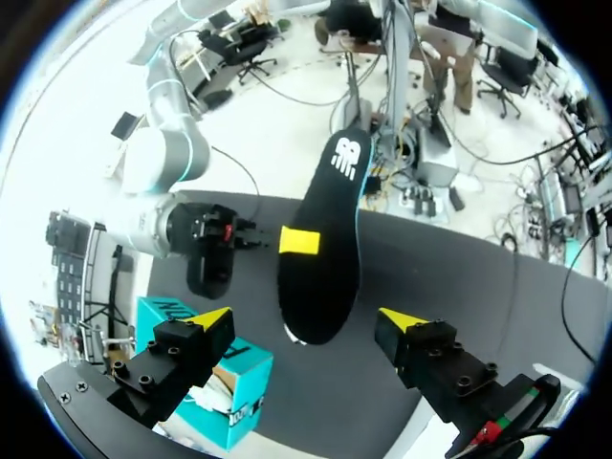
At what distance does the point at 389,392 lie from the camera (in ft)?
1.09

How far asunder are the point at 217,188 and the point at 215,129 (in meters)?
0.90

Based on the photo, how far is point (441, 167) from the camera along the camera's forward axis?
87.7 cm

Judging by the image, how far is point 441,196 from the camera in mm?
1016

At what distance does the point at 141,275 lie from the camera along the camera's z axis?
174.5 cm

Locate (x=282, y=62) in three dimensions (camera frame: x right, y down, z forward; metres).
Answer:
(-0.347, -2.465, 2.097)

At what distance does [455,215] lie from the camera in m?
1.06

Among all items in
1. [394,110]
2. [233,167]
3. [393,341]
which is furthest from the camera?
[233,167]

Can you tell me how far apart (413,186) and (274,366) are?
111.8 cm

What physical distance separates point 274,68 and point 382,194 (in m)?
2.46

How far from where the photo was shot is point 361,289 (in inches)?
16.71

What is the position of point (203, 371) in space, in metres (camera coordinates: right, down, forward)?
(-0.046, 0.061, 0.066)

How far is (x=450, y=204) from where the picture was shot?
107.5cm

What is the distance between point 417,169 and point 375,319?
95.6 cm

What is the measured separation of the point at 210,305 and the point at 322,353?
342 mm

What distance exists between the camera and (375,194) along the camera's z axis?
1128 millimetres

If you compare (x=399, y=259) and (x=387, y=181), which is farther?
(x=387, y=181)

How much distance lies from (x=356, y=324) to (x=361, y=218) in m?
0.25

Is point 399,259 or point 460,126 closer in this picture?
point 399,259

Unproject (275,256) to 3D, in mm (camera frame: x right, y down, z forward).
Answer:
(-77, 55, 501)

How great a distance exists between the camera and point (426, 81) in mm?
1273

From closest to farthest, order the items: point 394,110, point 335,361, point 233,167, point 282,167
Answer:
point 335,361, point 394,110, point 282,167, point 233,167

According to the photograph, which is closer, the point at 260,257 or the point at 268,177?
the point at 260,257
